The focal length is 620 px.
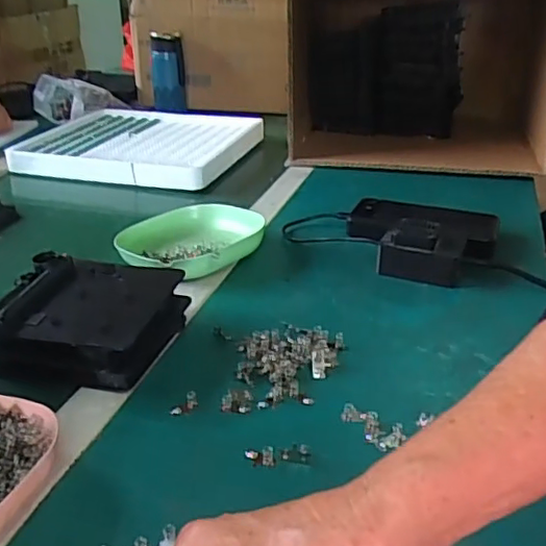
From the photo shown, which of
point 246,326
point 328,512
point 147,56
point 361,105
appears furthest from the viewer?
point 147,56

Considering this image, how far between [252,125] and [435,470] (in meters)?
0.84

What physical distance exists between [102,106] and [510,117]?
729 mm

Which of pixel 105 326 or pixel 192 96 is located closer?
pixel 105 326

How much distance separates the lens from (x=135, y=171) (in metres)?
0.83

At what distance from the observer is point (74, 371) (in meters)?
0.45

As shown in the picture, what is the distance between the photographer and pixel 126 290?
19.72 inches

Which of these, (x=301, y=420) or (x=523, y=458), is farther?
(x=301, y=420)

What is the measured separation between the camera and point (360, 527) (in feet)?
0.79

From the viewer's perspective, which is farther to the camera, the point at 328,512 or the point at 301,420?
the point at 301,420

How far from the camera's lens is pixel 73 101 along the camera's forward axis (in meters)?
1.10

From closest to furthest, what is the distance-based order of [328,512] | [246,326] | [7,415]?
[328,512], [7,415], [246,326]

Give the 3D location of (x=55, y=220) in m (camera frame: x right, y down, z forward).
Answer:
(-0.264, -0.064, 0.749)

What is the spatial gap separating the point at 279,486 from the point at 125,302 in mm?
191

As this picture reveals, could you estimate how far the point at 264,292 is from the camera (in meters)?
0.58

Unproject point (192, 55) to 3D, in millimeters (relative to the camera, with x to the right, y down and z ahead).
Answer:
(-152, -410, 1163)

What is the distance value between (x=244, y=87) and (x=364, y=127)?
31.2cm

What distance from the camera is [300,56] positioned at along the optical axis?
3.176 feet

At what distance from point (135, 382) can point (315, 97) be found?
68.1cm

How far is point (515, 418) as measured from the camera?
26.4 cm

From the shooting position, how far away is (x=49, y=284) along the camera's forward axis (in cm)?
50.4

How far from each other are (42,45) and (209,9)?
142.1 cm

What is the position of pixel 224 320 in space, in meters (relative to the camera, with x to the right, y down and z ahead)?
(-0.041, 0.040, 0.528)
